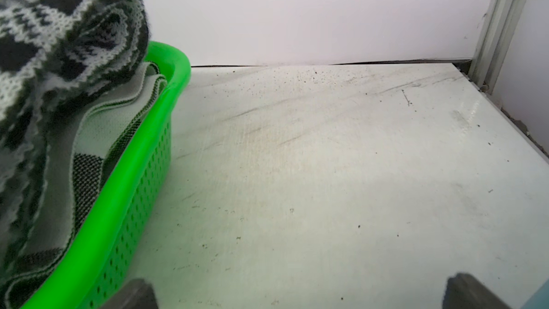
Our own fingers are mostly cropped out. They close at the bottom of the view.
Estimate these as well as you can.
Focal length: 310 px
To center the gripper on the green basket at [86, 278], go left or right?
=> left
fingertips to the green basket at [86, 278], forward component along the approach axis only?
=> about 20 millimeters
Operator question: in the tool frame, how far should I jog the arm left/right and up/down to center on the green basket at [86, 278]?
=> left: 85 millimeters, then down: 20 millimeters
